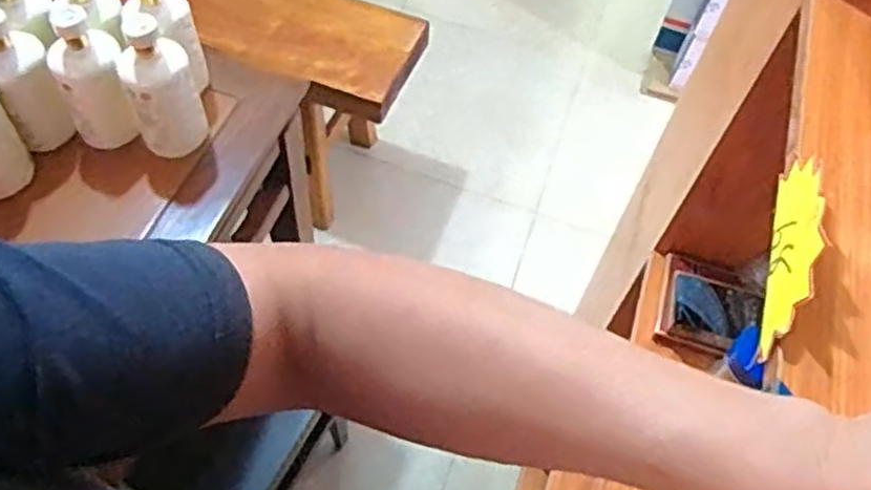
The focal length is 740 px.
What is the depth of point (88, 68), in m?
0.847
